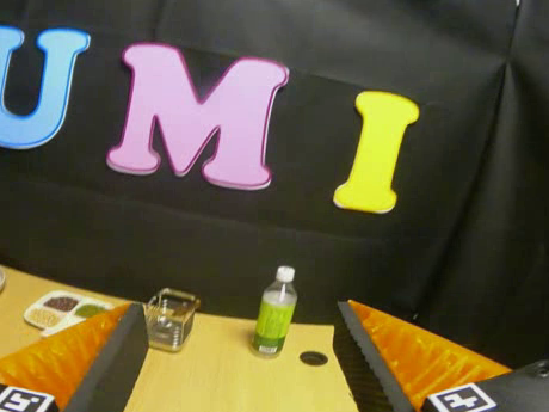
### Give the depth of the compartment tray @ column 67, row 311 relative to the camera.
0.686 m

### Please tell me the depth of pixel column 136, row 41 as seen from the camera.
0.752 m

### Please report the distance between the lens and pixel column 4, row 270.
0.796 m

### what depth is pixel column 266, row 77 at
0.810 m

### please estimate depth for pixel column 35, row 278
0.804 m

